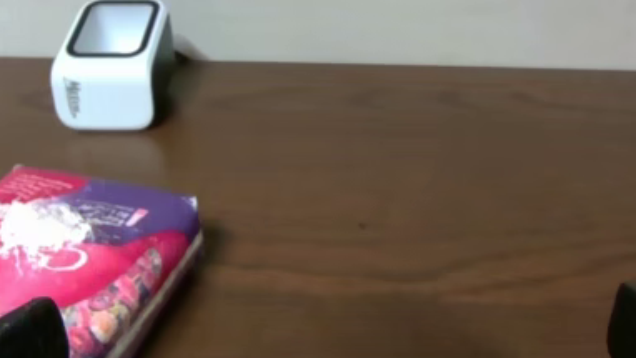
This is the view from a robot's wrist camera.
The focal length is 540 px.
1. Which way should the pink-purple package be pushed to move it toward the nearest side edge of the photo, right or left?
Left.
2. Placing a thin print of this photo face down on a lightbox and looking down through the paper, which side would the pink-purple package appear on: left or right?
Right.
